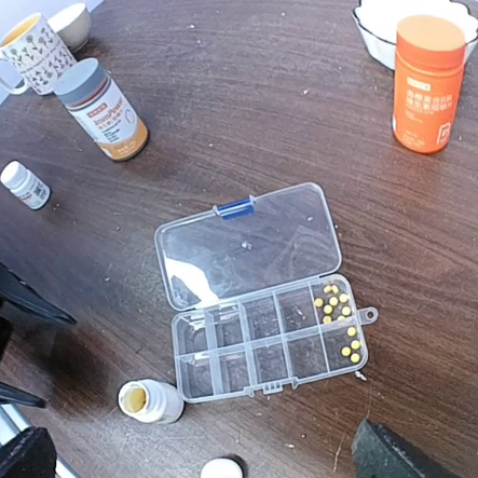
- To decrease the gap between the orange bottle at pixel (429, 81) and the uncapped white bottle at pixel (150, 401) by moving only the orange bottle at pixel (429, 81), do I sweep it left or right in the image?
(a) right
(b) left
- b
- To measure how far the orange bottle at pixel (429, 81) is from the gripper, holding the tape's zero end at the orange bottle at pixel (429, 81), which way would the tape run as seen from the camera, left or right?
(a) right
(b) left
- b
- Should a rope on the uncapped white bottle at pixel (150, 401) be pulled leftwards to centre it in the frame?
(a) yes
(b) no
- b
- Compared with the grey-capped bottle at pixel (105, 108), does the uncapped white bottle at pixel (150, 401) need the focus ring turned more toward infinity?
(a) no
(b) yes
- a
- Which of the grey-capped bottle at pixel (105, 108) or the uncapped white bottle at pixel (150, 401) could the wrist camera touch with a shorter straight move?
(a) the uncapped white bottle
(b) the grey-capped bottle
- a
